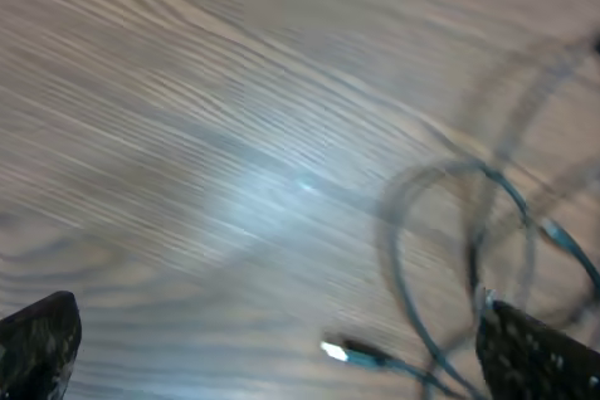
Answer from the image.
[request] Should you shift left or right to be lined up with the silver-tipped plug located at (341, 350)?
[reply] right
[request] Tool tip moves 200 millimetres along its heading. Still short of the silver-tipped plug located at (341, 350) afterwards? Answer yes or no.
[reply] no
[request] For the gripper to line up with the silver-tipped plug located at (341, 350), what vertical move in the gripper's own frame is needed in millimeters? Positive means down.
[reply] +146
